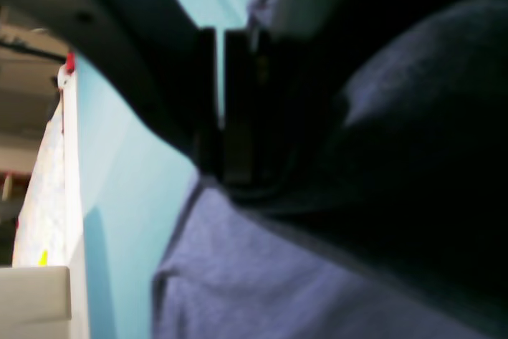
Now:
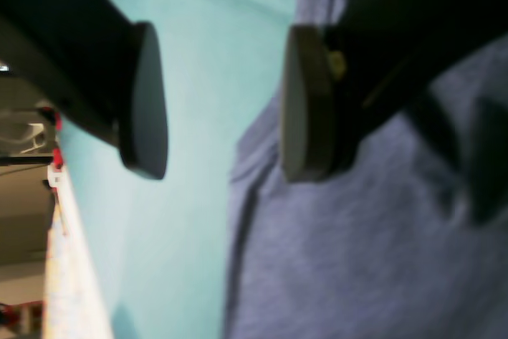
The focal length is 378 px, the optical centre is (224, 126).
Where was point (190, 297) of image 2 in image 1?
[150, 221]
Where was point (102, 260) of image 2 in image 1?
[89, 167]
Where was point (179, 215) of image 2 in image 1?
[158, 160]
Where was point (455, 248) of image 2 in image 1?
[299, 250]
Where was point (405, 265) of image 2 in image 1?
[275, 250]
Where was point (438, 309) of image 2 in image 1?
[281, 279]
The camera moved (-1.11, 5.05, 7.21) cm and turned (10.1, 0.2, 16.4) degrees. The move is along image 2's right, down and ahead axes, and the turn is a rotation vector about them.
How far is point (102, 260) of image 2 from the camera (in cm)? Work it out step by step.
Same point in image 1: (89, 167)
Lens distortion: small
Without the rotation = (89, 167) rotated by (-10.1, -0.2, -16.4) degrees = (109, 275)
Disparity in y = 275 - 260 = 15 px
Pixels from centre = 275 - 126 = 149 px
Depth = (focal length * move down - pixels from centre * move ahead) / disparity = (378 * 5.05 - 149 * 7.21) / 15 = (1908.9 - 1074.29) / 15 = 834.61 / 15 = 55.6 cm
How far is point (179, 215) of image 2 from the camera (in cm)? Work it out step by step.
Same point in image 1: (158, 160)
Lens distortion: small
Without the rotation = (158, 160) rotated by (-10.1, -0.2, -16.4) degrees = (177, 247)
Disparity in y = 247 - 215 = 32 px
Pixels from centre = 247 - 126 = 121 px
Depth = (focal length * move down - pixels from centre * move ahead) / disparity = (378 * 5.05 - 121 * 7.21) / 32 = (1908.9 - 872.41) / 32 = 1036.49 / 32 = 32.4 cm
